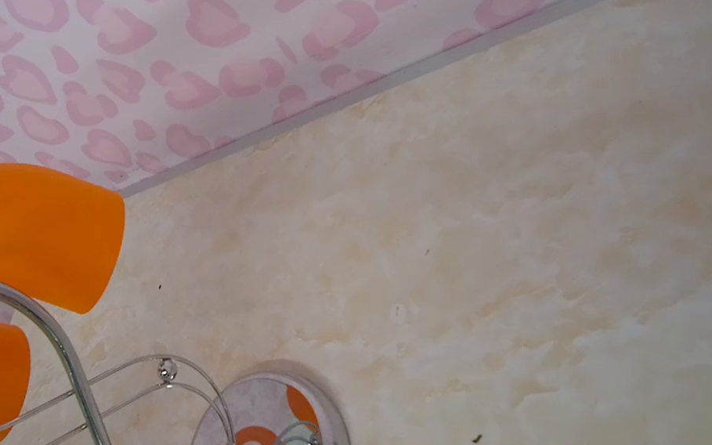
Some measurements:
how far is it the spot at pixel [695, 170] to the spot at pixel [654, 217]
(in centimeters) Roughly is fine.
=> around 3 centimeters
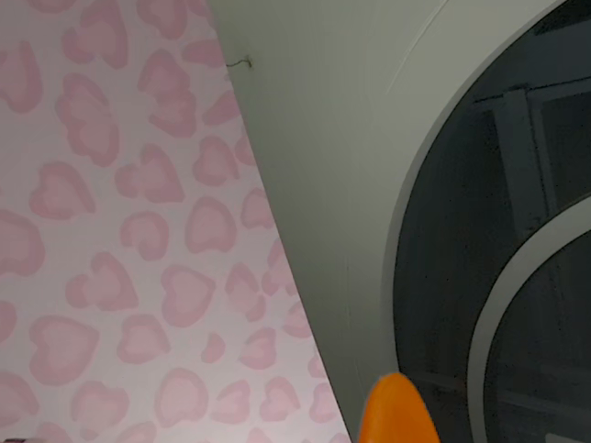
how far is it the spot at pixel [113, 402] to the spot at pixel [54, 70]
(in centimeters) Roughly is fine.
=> around 34 centimeters
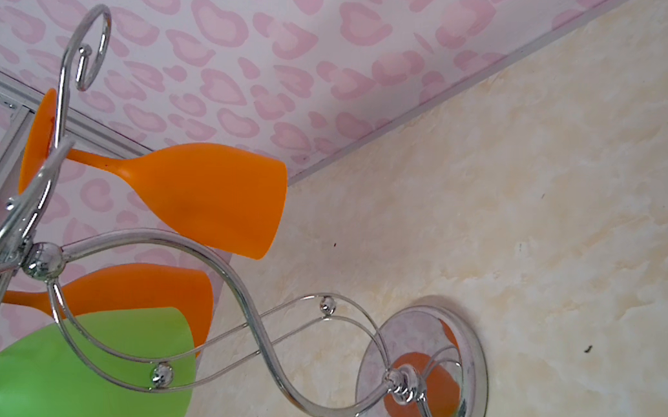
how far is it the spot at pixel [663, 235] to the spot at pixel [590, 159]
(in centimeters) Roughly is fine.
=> around 9 centimeters
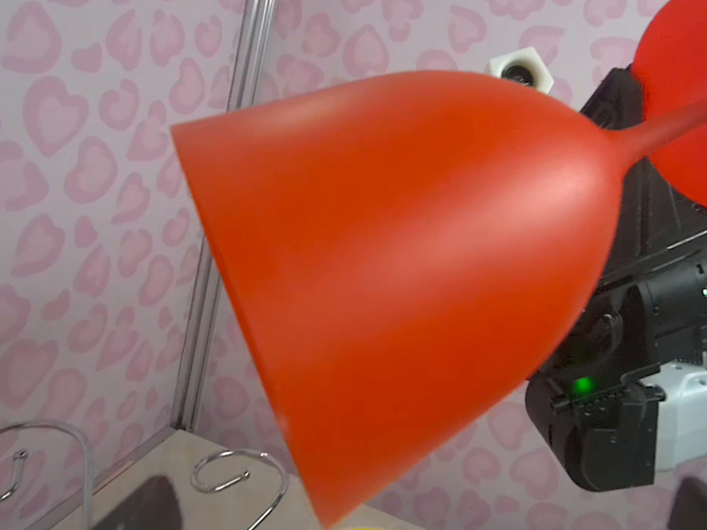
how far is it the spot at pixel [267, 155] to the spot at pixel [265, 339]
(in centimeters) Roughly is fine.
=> around 3 centimeters
